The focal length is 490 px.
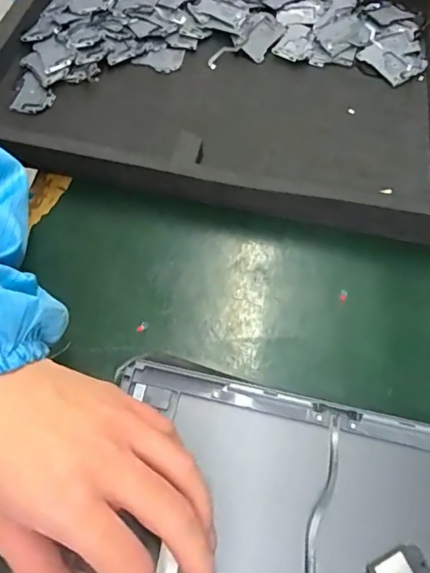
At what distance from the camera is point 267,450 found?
334 millimetres

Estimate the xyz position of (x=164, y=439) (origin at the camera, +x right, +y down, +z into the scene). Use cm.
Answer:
(-2.6, 7.2, 26.7)

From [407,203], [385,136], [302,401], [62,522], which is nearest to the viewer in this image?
[62,522]

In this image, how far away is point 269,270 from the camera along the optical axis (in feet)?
1.224

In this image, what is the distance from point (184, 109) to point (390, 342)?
0.249 m

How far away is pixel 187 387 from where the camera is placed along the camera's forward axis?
31.4cm

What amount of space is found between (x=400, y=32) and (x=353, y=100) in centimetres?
10.2

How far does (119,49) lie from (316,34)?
19.3 cm

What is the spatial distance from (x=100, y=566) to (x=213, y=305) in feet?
0.552

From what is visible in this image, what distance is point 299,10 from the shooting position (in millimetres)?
451

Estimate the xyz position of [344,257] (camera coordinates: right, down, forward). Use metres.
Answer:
(0.098, -0.025, 0.380)

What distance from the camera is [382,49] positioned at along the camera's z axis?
0.439 meters

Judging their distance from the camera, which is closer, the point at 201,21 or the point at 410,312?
the point at 410,312

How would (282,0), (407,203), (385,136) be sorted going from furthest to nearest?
(282,0)
(385,136)
(407,203)

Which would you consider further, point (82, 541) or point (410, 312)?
point (410, 312)

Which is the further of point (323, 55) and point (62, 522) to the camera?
point (323, 55)

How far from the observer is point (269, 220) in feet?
1.273

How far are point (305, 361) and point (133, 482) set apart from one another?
0.485ft

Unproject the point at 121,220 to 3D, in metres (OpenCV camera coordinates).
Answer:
(-0.075, -0.055, 0.390)

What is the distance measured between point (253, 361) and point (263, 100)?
0.229 metres

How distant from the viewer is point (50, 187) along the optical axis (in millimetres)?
396

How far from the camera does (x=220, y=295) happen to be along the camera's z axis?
1.195ft

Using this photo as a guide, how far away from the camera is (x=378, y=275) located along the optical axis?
0.373 metres
